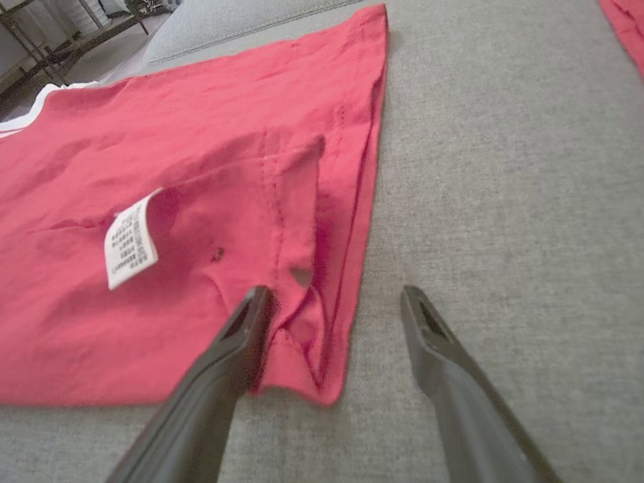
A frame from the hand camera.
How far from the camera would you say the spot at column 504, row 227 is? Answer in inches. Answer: ~4.1 in
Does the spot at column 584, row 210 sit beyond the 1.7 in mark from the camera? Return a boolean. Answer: True
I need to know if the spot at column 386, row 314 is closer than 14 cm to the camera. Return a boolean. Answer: True
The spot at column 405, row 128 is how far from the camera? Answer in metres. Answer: ~0.145 m
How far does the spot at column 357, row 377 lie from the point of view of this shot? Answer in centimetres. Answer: ~9.1 cm
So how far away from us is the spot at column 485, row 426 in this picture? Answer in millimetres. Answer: ~60 mm
